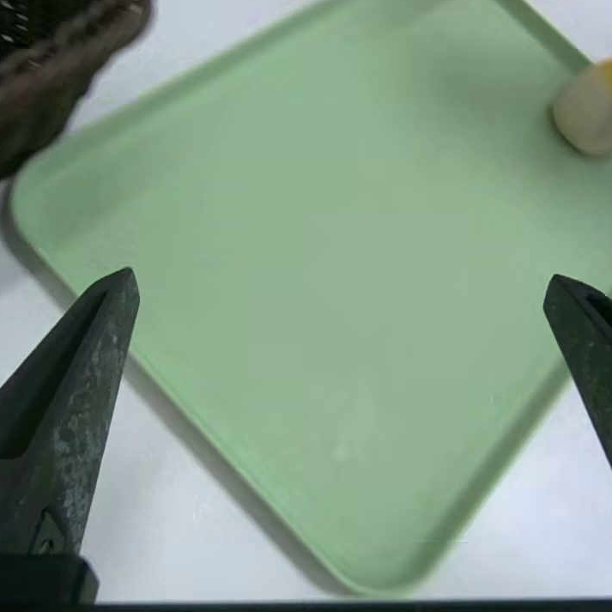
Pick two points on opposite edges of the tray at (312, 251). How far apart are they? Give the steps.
Real span ≈ 27.1 cm
Opposite edges: (222, 55), (548, 405)
Span in the image = sqrt((548 - 222)^2 + (405 - 55)^2) = 478 px
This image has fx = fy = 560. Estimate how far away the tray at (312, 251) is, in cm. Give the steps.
Depth = focal length * real span / span in the image = 560 * 27.1 / 478 = 31.7 cm
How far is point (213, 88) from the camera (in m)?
0.320
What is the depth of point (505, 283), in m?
0.321
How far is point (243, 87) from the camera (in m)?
0.325
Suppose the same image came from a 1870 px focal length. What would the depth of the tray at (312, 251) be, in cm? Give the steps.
Depth = focal length * real span / span in the image = 1870 * 27.1 / 478 = 106.0 cm
